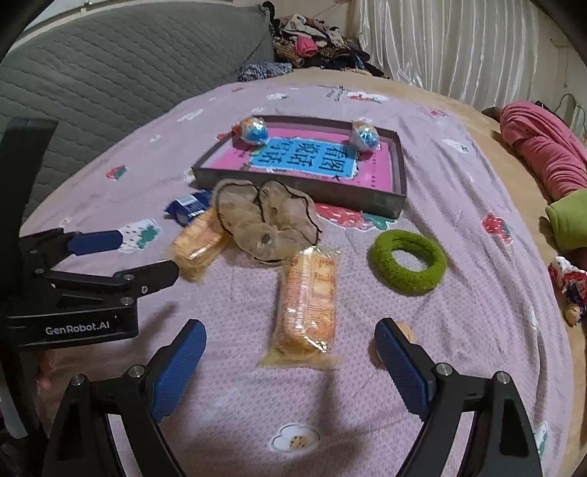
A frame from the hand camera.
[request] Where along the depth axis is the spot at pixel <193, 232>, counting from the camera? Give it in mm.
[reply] 218 mm
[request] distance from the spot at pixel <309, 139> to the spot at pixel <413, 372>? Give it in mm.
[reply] 421 mm
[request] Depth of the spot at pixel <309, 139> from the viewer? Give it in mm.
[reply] 417 mm
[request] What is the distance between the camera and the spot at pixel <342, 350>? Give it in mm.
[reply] 158 mm
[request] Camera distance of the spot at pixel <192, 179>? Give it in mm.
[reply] 341 mm
